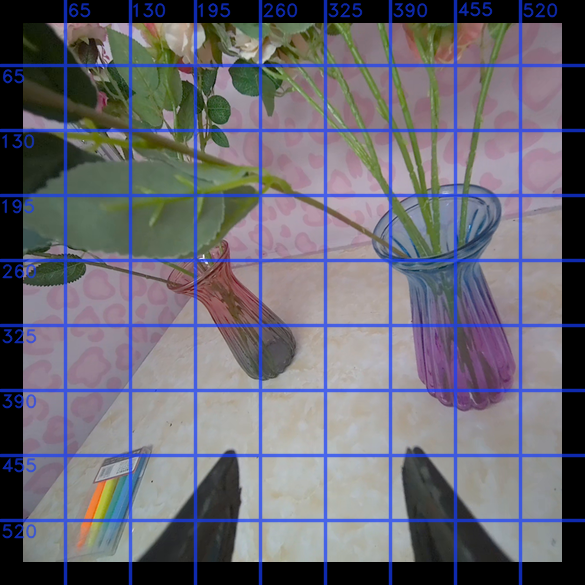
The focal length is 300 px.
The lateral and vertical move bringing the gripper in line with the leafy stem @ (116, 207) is 0.06 meters to the left and 0.07 meters up.
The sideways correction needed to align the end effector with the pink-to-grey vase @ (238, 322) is 0.12 meters to the left.
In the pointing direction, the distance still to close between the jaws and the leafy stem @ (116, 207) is 0.03 meters.
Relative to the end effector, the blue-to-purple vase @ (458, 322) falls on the right.
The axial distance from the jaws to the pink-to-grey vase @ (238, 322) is 0.33 meters.
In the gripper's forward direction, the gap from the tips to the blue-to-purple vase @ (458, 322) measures 0.18 meters.
